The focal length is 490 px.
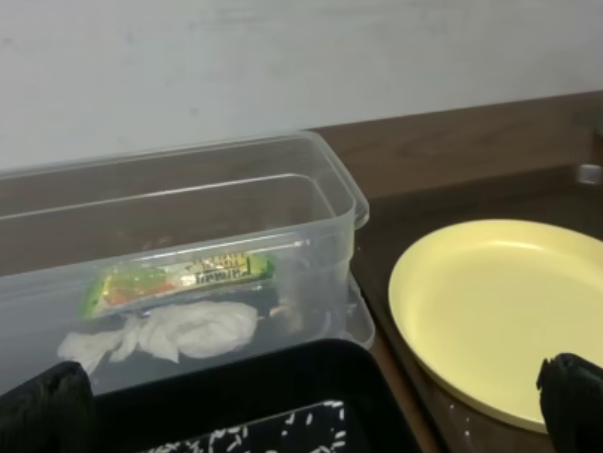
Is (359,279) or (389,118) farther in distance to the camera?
(389,118)

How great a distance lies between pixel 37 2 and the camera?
0.488 metres

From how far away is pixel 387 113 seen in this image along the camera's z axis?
0.633 metres

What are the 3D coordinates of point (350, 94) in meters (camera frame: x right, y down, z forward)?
(0.063, -0.167, 0.608)

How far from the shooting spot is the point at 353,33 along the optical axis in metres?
0.570

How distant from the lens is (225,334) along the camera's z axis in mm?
290

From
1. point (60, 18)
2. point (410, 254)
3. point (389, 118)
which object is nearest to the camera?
point (410, 254)

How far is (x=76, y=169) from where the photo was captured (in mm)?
331

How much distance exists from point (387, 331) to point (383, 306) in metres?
0.025

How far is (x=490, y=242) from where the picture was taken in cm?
37.7

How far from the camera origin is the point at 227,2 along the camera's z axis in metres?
0.524

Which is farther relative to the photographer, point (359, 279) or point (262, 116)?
point (262, 116)

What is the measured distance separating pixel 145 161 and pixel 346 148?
283 mm

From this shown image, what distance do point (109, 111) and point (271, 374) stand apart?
16.52 inches

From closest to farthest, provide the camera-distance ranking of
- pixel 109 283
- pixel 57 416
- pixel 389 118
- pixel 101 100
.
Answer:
pixel 57 416 < pixel 109 283 < pixel 101 100 < pixel 389 118

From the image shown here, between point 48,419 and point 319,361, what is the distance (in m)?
0.190

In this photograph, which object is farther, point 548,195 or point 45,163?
point 45,163

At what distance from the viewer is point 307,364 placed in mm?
262

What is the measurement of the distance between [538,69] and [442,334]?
49.6cm

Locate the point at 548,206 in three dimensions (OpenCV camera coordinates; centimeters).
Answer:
(22.4, -1.8, 43.1)

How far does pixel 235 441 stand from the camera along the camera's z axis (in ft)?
0.853

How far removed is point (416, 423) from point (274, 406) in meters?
0.077

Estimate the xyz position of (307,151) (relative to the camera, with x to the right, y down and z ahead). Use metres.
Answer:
(0.004, -0.053, 0.343)
